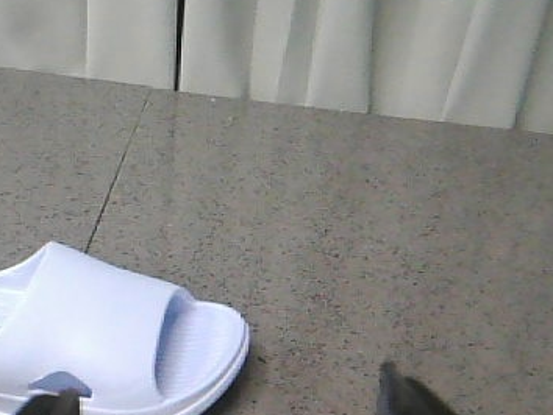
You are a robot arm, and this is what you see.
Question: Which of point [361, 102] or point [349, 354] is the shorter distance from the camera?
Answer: Point [349, 354].

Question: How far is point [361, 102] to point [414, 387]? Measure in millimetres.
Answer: About 665 millimetres.

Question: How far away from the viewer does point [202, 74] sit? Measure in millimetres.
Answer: About 748 millimetres.

